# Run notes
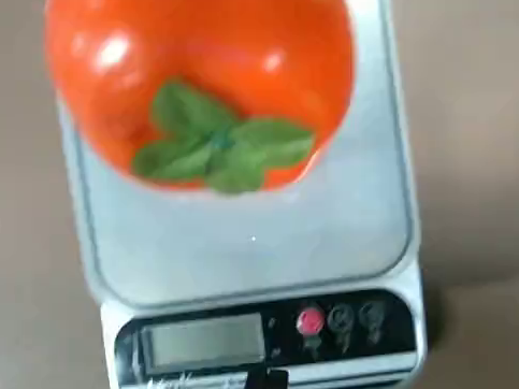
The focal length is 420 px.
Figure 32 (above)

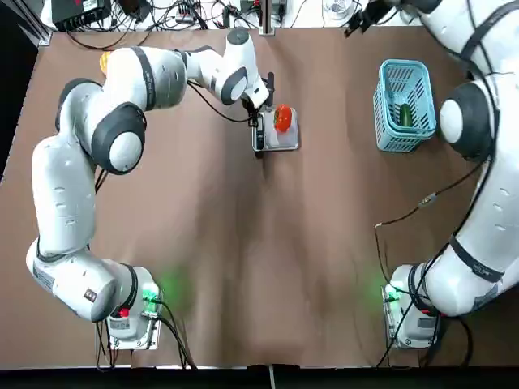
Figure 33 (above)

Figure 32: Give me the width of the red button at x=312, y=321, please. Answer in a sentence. The red button at x=312, y=321 measures 13mm across.
